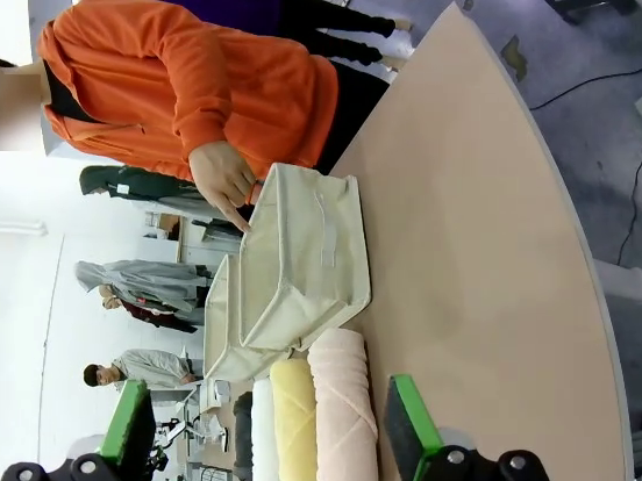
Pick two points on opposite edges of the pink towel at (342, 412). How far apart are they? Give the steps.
Real size ≈ 6.9 cm
Endpoints: (317, 414), (372, 410)
Size in pixels = √((372 − 317)² + (414 − 410)²) = 55 px
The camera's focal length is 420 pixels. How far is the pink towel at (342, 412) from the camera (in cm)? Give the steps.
Depth = focal length × real size ÷ size in pixels = 420 × 6.9 ÷ 55 = 52.7 cm
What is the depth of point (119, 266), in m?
2.654
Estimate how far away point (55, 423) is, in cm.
381.7
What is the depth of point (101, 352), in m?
4.255
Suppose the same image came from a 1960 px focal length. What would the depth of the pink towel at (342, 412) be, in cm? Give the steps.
Depth = focal length × real size ÷ size in pixels = 1960 × 6.9 ÷ 55 = 245.9 cm
